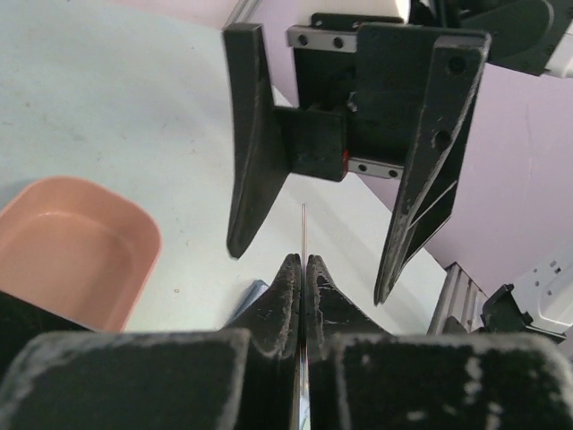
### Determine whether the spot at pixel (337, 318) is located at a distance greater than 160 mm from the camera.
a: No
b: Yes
a

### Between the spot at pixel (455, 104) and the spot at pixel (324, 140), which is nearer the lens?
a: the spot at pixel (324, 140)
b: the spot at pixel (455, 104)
b

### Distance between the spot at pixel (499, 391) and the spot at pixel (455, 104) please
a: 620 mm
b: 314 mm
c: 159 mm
c

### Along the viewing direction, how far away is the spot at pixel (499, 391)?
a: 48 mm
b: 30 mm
b

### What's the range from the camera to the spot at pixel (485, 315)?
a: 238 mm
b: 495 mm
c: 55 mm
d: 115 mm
b

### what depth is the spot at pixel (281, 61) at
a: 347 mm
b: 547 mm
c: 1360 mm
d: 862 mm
d

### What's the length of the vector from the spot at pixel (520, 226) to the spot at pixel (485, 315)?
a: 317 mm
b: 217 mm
a

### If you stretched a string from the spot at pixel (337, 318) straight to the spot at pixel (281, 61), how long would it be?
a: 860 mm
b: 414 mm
a

